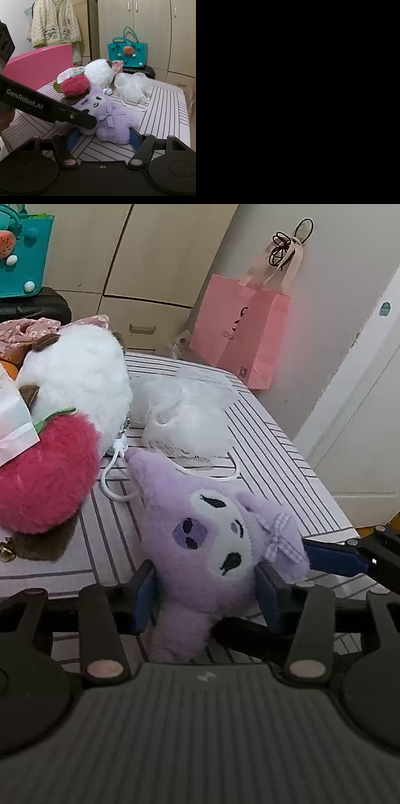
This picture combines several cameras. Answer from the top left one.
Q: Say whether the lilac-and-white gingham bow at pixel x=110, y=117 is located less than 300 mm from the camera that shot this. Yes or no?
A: Yes
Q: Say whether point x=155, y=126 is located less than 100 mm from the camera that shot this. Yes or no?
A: No
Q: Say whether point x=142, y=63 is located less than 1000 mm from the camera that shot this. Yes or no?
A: Yes
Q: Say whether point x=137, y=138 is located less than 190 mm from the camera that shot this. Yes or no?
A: Yes
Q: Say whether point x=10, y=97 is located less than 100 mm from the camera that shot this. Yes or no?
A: Yes
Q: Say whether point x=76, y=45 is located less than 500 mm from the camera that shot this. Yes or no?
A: No
